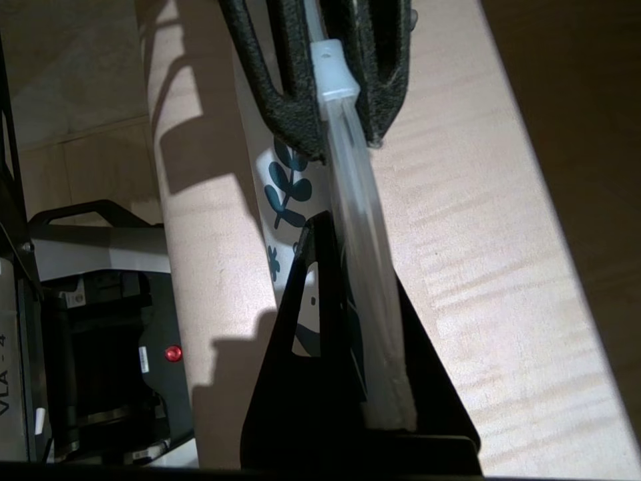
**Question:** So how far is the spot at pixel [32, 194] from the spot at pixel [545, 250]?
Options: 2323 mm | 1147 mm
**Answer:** 1147 mm

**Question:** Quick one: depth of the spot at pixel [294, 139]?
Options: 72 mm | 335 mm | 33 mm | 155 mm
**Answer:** 72 mm

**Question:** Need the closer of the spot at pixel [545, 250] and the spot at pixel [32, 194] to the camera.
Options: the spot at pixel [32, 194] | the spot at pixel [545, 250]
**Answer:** the spot at pixel [545, 250]

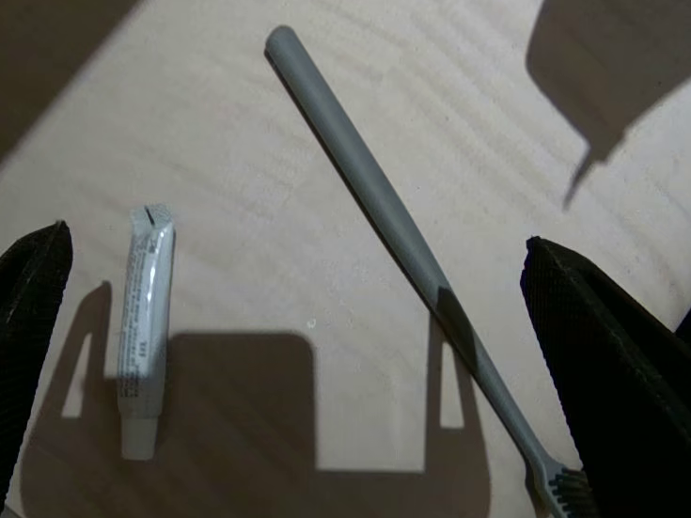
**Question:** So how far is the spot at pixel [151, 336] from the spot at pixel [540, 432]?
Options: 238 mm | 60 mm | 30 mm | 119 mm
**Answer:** 119 mm

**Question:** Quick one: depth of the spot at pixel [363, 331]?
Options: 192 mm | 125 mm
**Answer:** 192 mm

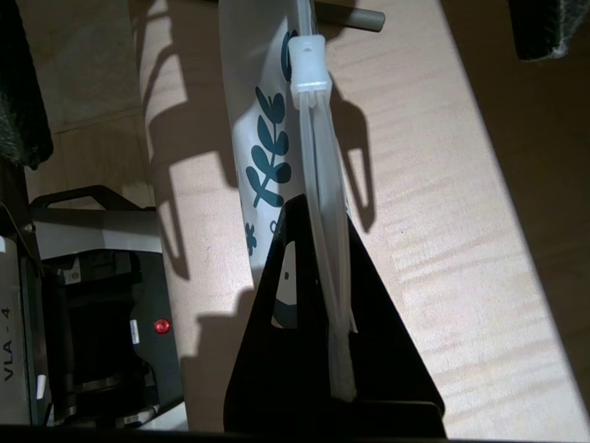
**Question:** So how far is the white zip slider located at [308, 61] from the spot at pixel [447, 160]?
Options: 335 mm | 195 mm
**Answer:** 195 mm

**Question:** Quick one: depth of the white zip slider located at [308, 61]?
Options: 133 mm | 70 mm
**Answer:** 70 mm

